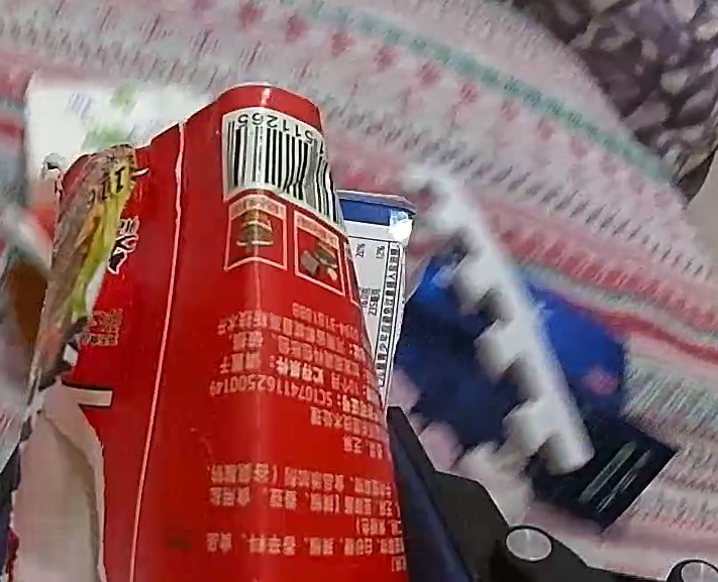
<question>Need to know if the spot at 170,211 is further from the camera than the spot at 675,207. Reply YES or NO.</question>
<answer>NO</answer>
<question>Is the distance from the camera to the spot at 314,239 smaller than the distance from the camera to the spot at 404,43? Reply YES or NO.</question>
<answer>YES</answer>
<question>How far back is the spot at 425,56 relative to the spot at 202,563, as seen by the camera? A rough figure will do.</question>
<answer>31 centimetres</answer>
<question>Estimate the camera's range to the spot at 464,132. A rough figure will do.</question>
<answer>36 centimetres</answer>
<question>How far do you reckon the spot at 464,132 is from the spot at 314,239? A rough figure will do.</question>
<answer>28 centimetres</answer>
